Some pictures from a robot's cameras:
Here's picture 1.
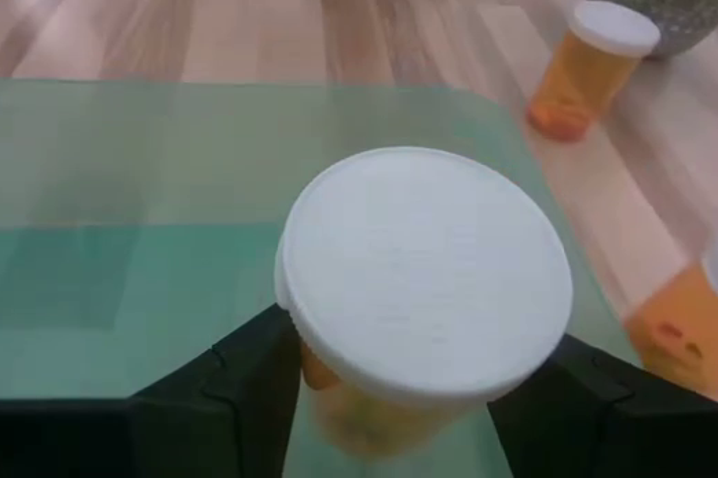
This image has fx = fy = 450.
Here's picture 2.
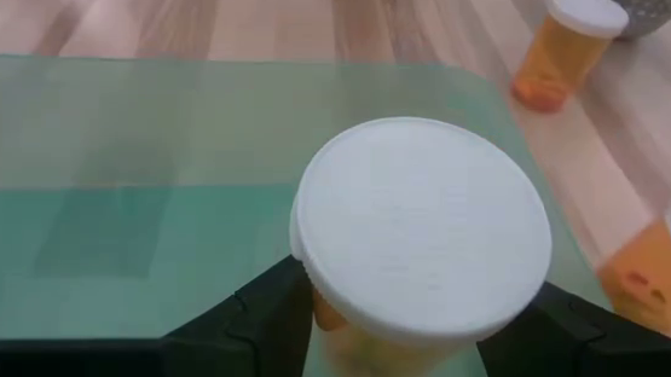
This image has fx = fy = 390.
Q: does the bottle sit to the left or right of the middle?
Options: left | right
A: right
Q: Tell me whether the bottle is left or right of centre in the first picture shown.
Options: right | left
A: right
